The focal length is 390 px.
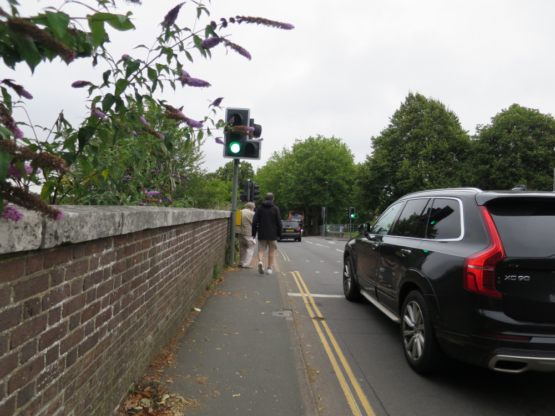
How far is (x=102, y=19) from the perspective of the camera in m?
1.33

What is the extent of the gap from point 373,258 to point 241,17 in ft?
13.4

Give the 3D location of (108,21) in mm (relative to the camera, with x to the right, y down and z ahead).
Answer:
(-592, -652, 1363)

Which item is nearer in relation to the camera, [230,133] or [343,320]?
[343,320]

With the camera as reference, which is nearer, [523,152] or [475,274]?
[475,274]

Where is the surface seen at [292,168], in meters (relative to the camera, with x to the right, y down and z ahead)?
(2.23, -5.79, 56.81)

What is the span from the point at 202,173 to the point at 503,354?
12163 mm

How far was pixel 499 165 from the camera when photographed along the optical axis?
3053cm

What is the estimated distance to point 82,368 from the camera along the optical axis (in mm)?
2164

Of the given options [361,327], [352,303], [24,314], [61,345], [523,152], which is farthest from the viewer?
[523,152]

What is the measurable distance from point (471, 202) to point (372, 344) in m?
2.25

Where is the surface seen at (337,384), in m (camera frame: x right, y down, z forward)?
(0.57, 1.69, 3.74)

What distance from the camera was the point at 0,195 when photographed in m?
1.05

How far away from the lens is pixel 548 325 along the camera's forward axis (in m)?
3.03

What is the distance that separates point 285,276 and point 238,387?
6815mm

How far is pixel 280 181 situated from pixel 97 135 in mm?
59996

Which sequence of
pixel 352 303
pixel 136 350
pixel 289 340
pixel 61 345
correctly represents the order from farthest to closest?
pixel 352 303 → pixel 289 340 → pixel 136 350 → pixel 61 345

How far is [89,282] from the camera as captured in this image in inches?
85.6

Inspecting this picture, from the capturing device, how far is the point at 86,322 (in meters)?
2.19

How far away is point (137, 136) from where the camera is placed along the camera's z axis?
10.7ft

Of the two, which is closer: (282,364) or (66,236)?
(66,236)

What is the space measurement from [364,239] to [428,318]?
2717 millimetres

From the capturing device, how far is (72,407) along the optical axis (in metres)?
2.07
